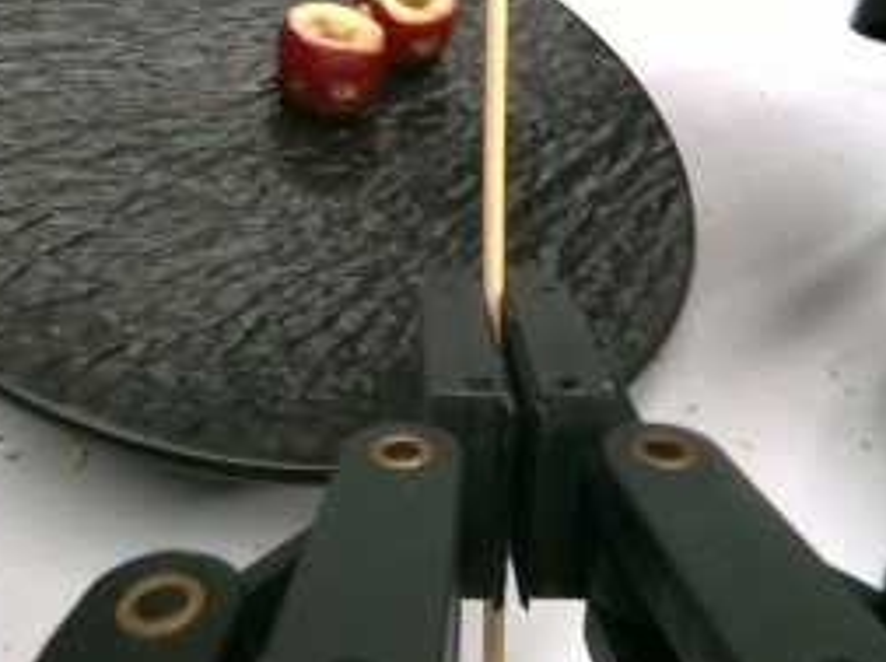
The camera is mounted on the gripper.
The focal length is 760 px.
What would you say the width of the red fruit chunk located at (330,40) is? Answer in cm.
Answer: About 2.7 centimeters
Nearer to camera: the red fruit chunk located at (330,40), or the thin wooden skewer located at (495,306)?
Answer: The thin wooden skewer
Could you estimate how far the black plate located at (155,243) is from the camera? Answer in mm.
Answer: About 158 millimeters
